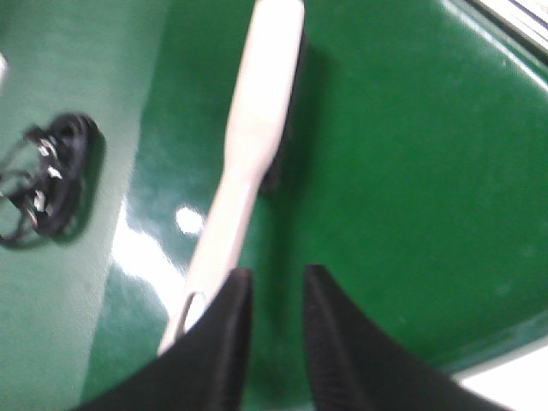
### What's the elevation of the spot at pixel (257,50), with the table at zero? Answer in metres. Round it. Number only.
0.05

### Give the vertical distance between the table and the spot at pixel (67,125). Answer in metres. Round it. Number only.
0.02

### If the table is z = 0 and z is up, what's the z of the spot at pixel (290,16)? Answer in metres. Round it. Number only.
0.06

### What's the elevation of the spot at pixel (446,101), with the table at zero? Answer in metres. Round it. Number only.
0.00

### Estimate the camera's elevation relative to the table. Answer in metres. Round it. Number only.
0.30

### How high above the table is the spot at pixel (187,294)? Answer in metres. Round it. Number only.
0.09

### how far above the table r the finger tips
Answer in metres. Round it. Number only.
0.17

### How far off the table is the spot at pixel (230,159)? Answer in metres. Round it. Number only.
0.06

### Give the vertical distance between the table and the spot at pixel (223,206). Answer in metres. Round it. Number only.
0.07

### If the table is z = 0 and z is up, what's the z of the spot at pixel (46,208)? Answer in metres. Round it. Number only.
0.02

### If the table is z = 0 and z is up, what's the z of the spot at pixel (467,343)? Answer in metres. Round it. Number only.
0.00

